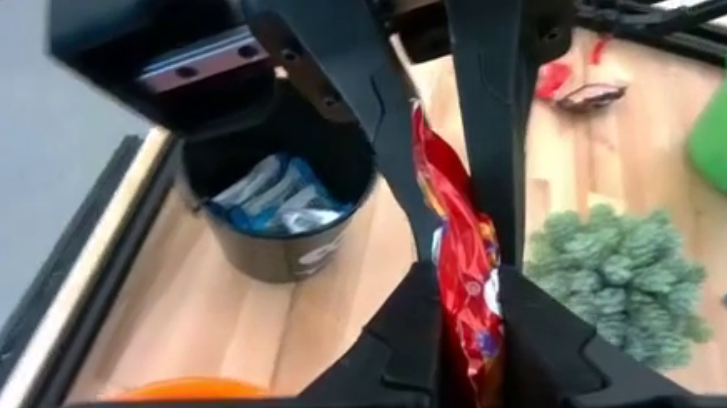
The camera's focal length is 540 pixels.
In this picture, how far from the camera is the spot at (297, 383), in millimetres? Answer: 429 millimetres
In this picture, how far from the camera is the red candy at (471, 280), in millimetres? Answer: 89 millimetres
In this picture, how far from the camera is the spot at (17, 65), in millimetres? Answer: 1606 millimetres
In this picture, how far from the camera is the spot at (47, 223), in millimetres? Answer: 1363 millimetres
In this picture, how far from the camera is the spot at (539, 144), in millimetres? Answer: 594 millimetres
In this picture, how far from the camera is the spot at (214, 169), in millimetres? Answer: 468 millimetres
